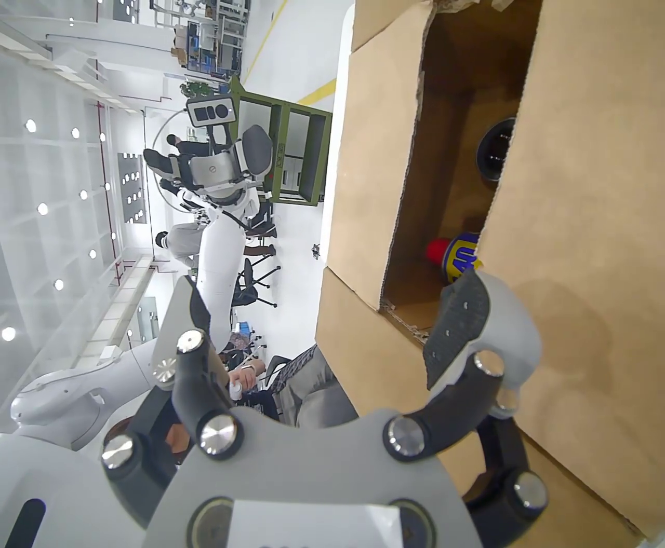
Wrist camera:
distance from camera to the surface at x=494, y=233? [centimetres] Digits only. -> 13.0
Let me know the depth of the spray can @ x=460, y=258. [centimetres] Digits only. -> 24.7
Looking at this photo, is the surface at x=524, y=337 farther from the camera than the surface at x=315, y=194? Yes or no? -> No
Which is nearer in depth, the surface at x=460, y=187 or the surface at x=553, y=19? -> surface at x=553, y=19
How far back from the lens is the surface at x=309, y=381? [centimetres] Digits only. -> 96.7
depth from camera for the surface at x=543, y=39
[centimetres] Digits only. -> 10.0
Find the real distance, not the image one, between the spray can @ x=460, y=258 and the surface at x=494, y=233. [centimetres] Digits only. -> 12.5
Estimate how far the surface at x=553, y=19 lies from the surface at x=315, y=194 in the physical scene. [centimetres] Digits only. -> 185.4
